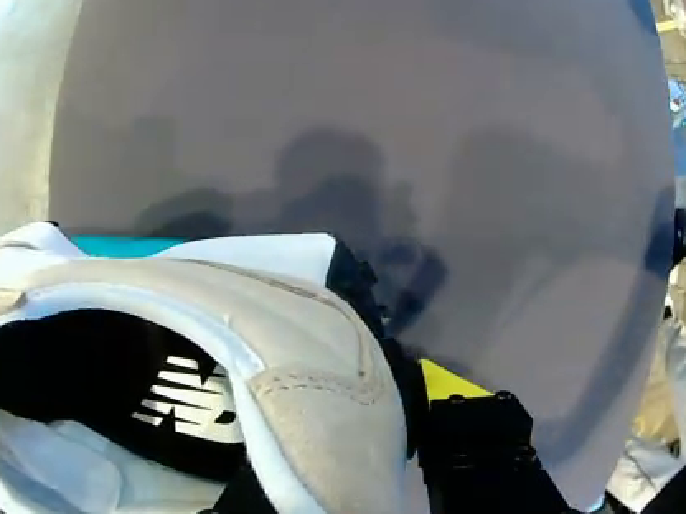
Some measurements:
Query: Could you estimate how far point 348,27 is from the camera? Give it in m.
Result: Close to 0.344 meters.
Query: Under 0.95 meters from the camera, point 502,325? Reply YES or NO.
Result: YES
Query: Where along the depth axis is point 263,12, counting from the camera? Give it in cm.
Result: I'd estimate 34.1 centimeters.
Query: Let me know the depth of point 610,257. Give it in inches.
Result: Maybe 15.0 inches.
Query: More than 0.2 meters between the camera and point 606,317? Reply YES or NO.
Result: YES
